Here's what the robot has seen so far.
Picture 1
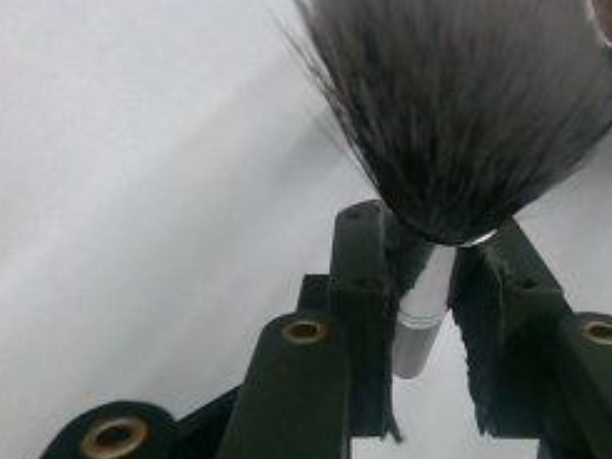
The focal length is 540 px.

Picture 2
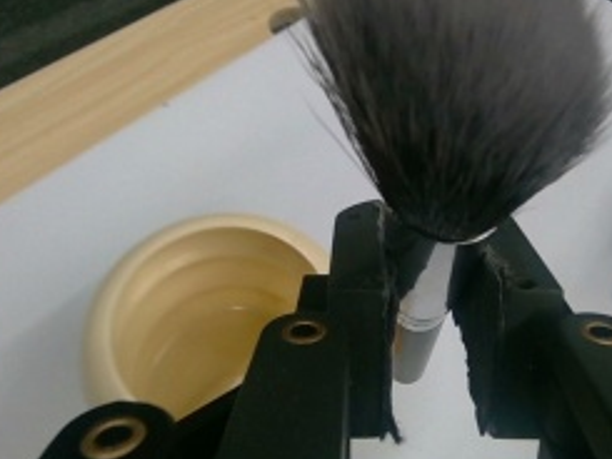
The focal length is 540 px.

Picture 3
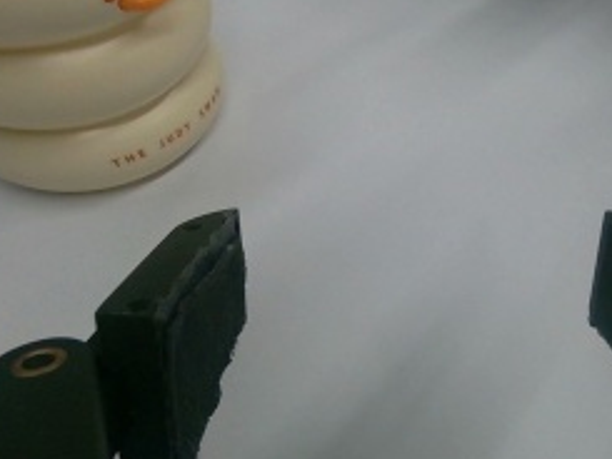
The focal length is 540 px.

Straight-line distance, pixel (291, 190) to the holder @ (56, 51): 9.3 cm.
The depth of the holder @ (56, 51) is 16.5 cm.
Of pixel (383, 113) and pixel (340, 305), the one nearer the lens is pixel (340, 305).
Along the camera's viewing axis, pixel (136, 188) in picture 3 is 21.8 cm out.
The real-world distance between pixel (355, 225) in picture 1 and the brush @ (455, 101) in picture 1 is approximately 3.9 cm.
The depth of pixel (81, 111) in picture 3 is 18.0 cm.
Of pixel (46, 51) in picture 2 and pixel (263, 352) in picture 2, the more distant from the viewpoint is pixel (46, 51) in picture 2.
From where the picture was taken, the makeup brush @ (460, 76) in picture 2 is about 6.5 cm away.
